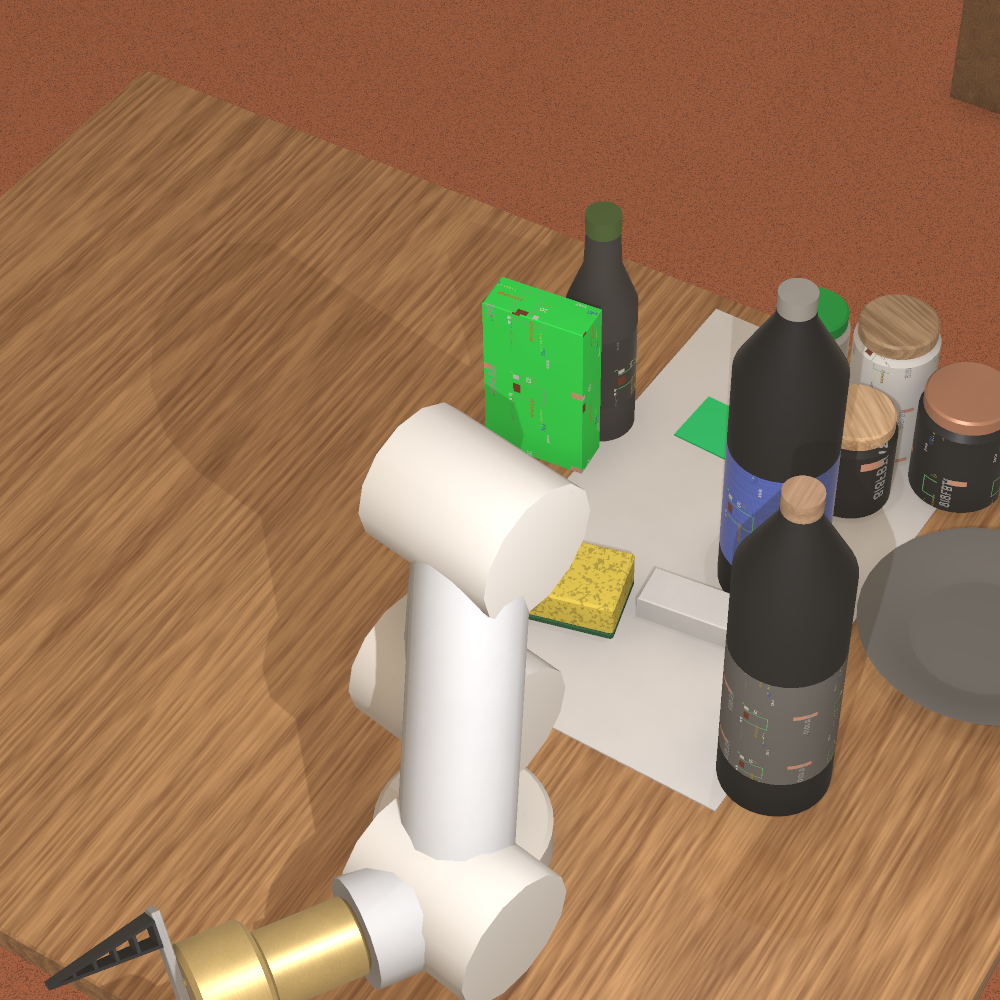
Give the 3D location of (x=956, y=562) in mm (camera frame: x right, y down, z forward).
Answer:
(371, 51, 2013)

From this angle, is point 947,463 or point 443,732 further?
point 947,463

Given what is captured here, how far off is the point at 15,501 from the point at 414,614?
615mm

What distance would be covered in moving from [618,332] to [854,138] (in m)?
1.873

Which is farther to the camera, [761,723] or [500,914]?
[761,723]

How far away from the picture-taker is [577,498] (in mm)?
1579

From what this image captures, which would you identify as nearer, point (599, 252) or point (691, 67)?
point (599, 252)

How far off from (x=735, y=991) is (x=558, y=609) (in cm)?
35.8

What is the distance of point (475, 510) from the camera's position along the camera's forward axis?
154.4 centimetres

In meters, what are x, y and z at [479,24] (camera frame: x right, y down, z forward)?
(-0.033, -0.772, 4.016)

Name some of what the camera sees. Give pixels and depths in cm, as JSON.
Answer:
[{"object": "bottle", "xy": [618, 315], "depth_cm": 202.2}]

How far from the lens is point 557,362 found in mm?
2016

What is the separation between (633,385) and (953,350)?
1485mm

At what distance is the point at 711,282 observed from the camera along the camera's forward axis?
3.588 metres

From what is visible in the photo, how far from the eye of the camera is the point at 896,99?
152.25 inches

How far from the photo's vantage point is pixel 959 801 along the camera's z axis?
1.865 metres

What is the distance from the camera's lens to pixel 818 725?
178.4 cm

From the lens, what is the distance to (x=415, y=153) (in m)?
3.797
